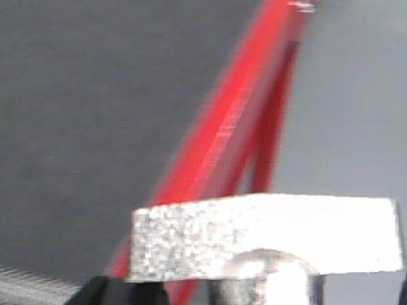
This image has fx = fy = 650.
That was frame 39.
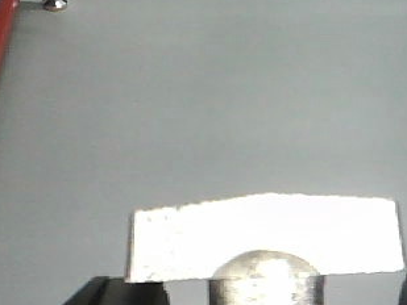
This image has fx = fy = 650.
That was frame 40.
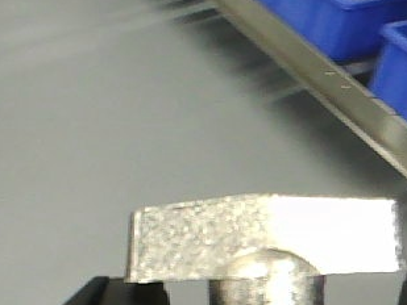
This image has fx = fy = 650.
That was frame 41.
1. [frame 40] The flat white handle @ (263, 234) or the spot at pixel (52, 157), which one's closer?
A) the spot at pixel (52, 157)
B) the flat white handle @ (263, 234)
B
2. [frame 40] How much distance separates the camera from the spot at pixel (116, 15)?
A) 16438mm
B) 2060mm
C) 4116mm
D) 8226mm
B
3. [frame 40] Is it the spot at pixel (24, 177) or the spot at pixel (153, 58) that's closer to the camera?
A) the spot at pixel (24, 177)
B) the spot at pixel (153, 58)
A
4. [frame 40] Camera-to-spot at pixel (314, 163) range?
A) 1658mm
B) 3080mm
A
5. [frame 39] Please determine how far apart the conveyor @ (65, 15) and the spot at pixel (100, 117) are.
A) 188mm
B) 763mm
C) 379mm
A
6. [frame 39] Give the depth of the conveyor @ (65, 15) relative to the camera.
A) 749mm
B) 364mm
A
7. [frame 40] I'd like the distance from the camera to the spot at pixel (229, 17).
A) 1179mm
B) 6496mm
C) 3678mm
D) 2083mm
D
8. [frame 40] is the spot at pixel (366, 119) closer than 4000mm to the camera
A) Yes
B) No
A
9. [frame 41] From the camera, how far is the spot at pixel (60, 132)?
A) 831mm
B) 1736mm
B
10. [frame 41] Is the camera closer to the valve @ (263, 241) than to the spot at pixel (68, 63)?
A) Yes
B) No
A
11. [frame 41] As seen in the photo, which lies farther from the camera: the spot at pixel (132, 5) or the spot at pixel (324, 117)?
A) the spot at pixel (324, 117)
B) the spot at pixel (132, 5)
B
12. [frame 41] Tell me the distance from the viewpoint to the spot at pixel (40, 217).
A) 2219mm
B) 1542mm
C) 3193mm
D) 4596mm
B
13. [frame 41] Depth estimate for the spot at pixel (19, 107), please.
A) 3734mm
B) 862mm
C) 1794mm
C
